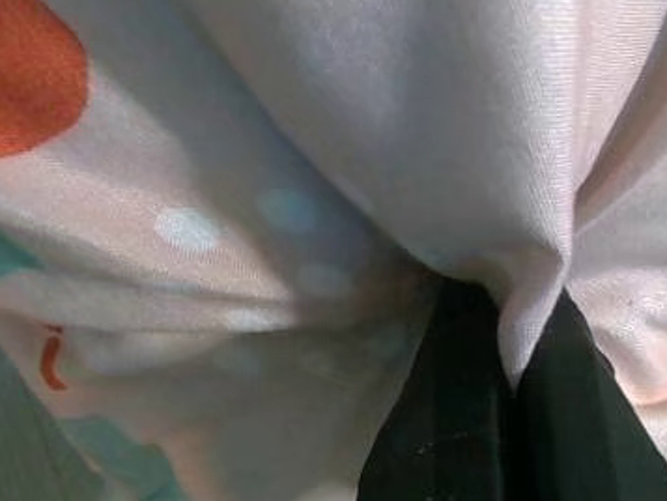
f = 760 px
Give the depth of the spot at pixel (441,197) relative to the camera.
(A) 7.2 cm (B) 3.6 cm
A
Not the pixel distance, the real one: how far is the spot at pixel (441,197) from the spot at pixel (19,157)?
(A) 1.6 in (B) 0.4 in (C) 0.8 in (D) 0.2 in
A
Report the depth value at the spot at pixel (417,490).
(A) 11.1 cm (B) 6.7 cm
B
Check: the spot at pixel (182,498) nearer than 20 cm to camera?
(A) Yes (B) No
A
